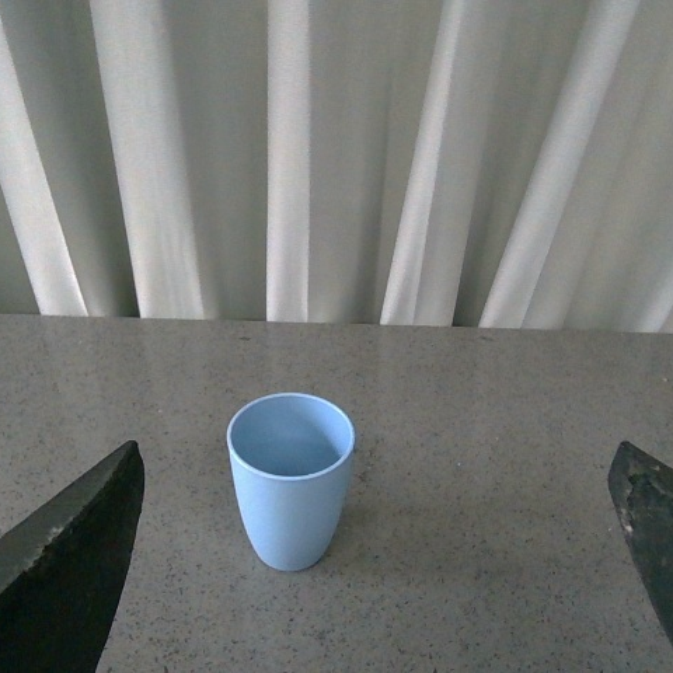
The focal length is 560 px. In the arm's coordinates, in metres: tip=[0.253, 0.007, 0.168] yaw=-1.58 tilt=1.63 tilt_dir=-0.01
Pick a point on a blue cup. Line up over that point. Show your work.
Blue cup: at (289, 481)
Going straight down, the gripper lands: below the image
Offset right in the image ≈ -0.020 m
Offset up in the image ≈ 0.163 m
Image right, in the arm's axes = (cos(yaw), sin(yaw)) = (cos(-1.58), sin(-1.58)) = (-0.009, -1.000)
Image up, in the arm's axes = (-sin(yaw), cos(yaw)) = (1.000, -0.009)
Move = offset right * image right + offset up * image up = -0.020 * (-0.009, -1.000) + 0.163 * (1.000, -0.009) = (0.163, 0.019) m
Target = tip + move = (0.253, 0.007) + (0.163, 0.019) = (0.416, 0.026) m
Distance to move = sqrt(0.163^2 + 0.019^2) = 0.164 m
Lined up to begin with (within 0.02 m)? 0.164 >= 0.02, so no
